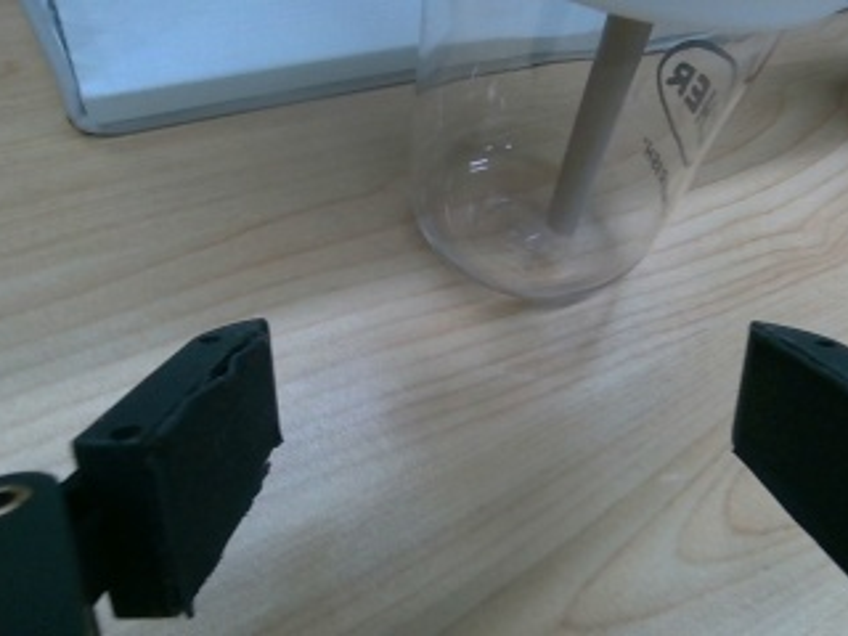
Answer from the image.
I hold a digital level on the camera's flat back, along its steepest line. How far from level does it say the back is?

35 deg

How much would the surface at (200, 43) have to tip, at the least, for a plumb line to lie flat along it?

89 deg

